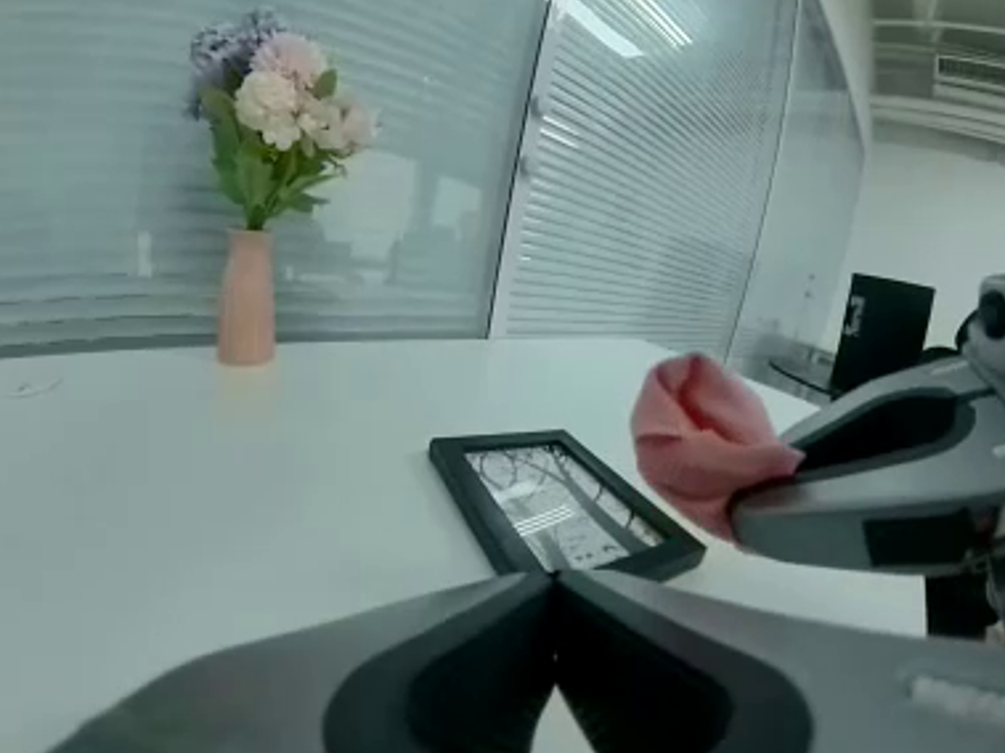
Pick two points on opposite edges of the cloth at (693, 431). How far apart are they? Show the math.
Physical size ≈ 5.4 cm
Opposite edges: (642, 386), (756, 486)
Size in pixels = √((756 − 642)² + (486 − 386)²) = 152 px
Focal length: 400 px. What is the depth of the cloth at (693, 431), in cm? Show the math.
Distance from the camera = focal length × physical size / size in pixels = 400 × 5.4 / 152 = 14.2 cm
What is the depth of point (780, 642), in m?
0.056
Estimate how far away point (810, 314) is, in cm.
216.2
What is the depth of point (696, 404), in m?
0.138
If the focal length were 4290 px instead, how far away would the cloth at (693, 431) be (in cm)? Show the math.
Distance from the camera = focal length × physical size / size in pixels = 4290 × 5.4 / 152 = 152.4 cm
